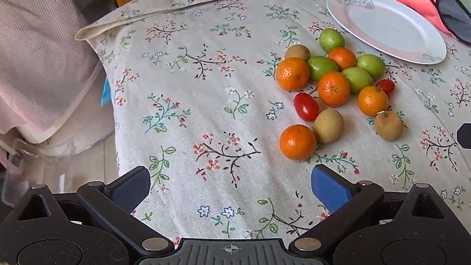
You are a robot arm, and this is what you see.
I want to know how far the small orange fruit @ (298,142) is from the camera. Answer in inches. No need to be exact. The depth is 8 inches.
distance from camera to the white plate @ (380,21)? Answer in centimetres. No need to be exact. Its depth is about 34 centimetres.
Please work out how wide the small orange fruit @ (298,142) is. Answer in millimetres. I'd put it at 30 millimetres.
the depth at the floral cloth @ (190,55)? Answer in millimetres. About 299 millimetres from the camera.
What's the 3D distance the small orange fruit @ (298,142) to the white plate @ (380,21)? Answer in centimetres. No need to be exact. 28 centimetres
